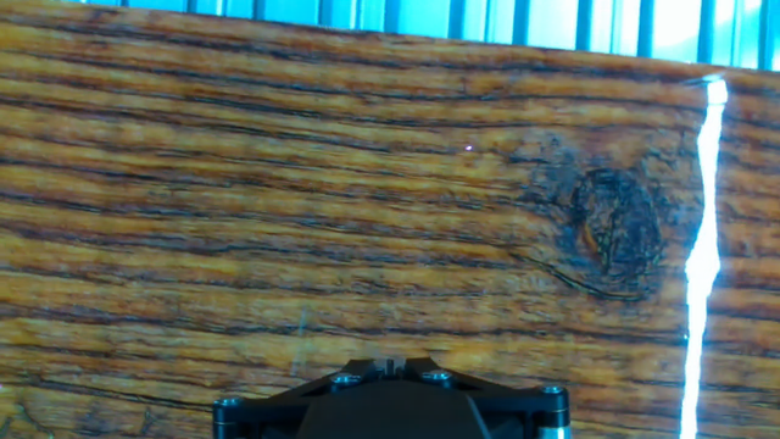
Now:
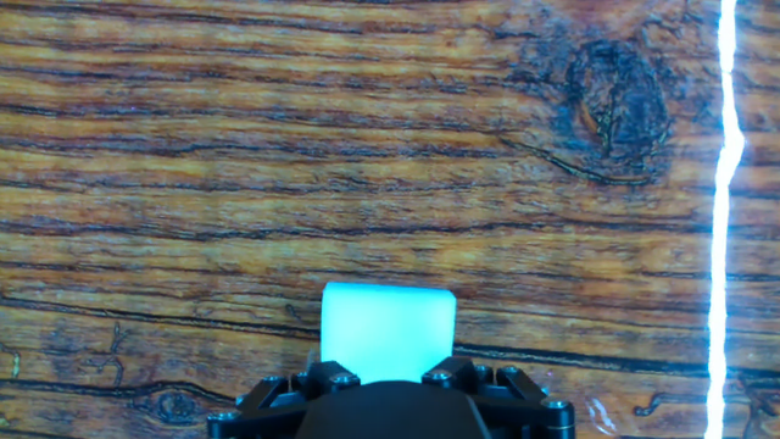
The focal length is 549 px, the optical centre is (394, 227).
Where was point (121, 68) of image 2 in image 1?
[164, 172]
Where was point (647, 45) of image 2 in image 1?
[646, 175]
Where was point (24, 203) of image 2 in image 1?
[66, 292]
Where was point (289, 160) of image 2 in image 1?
[316, 263]
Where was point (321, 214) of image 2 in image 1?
[343, 313]
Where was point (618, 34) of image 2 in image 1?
[620, 164]
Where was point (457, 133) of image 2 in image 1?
[471, 245]
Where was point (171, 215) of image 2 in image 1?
[204, 309]
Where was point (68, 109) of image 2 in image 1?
[112, 206]
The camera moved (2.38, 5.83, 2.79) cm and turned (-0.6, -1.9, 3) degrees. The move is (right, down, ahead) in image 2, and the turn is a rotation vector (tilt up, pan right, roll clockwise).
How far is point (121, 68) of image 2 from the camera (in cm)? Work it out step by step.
Match in image 1: (164, 172)
Lens distortion: small
Without the rotation = (164, 172) rotated by (0.6, 1.9, -3) degrees = (182, 178)
Disparity in y = 178 − 68 = 110 px
Pixels from centre = 178 − 227 = -49 px
Depth = (focal length × move down − pixels from centre × move ahead) / disparity = (549 × 5.83 − (-49) × 2.79) / 110 = (3200.67 − (-136.71)) / 110 = 3337.38 / 110 = 30.3 cm
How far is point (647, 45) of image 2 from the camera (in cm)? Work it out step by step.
Match in image 1: (646, 175)
Lens distortion: small
Without the rotation = (646, 175) rotated by (0.6, 1.9, -3) degrees = (665, 154)
Disparity in y = 154 − 45 = 109 px
Pixels from centre = 154 − 227 = -73 px
Depth = (focal length × move down − pixels from centre × move ahead) / disparity = (549 × 5.83 − (-73) × 2.79) / 109 = (3200.67 − (-203.67)) / 109 = 3404.34 / 109 = 31.2 cm
